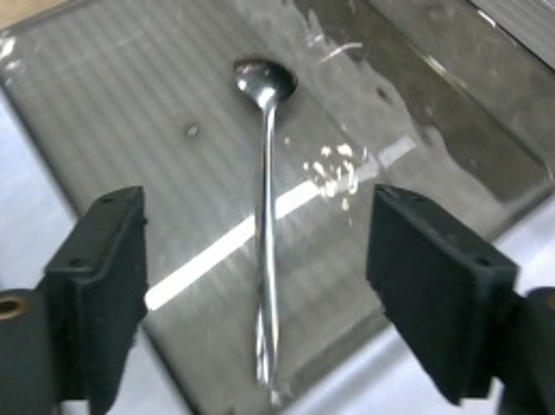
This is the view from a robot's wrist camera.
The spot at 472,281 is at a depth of 7.4cm.
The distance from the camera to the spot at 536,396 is 6.6cm.
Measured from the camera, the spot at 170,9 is 28.5cm away.
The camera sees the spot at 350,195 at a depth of 25.1cm.
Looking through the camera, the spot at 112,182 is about 23.0cm away.
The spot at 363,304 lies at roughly 22.8cm from the camera.
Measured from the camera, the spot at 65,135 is 23.6cm away.
